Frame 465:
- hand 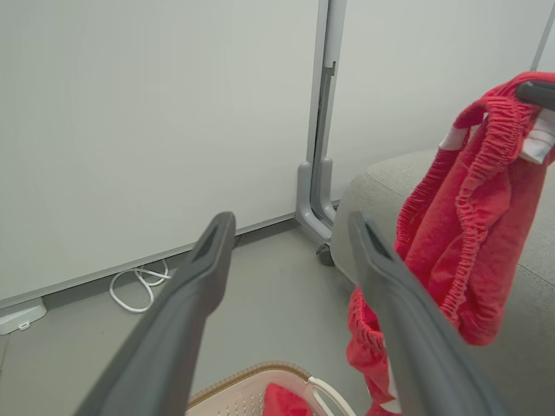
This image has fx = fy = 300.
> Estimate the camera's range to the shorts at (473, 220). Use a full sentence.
The shorts at (473, 220) lie at roughly 0.156 meters from the camera.
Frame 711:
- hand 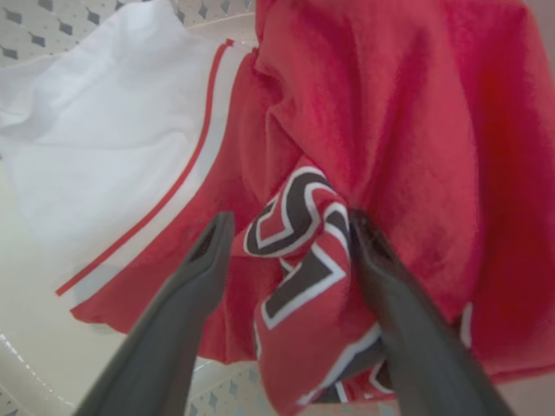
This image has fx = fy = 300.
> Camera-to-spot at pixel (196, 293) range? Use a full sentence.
The range from the camera to the spot at pixel (196, 293) is 0.076 meters.
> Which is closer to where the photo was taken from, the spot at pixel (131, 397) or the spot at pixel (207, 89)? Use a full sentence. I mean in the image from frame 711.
From the camera's viewpoint, the closer of the spot at pixel (131, 397) and the spot at pixel (207, 89) is the spot at pixel (131, 397).
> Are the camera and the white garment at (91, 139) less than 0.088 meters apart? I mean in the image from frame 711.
no
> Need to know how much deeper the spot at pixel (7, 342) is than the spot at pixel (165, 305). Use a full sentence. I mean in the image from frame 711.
How much farther the spot at pixel (7, 342) is than the spot at pixel (165, 305) from the camera: 0.101 meters.
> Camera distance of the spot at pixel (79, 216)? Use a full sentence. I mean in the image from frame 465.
The spot at pixel (79, 216) has a depth from the camera of 0.619 meters.
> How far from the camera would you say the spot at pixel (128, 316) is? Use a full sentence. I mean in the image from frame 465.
The spot at pixel (128, 316) lies at roughly 0.685 meters from the camera.
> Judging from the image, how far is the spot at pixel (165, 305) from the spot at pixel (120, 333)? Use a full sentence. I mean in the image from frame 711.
A string stretched from the spot at pixel (165, 305) to the spot at pixel (120, 333) would measure 0.138 meters.
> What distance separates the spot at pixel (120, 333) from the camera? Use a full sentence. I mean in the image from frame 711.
The distance between the lens and the spot at pixel (120, 333) is 0.182 meters.
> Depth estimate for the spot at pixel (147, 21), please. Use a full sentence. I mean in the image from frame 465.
The spot at pixel (147, 21) sits 0.517 meters from the camera.
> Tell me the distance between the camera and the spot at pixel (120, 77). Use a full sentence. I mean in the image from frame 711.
Measured from the camera, the spot at pixel (120, 77) is 0.160 meters away.
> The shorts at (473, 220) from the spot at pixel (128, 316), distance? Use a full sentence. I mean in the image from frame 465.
The estimated distance from the spot at pixel (128, 316) to the shorts at (473, 220) is 0.720 meters.
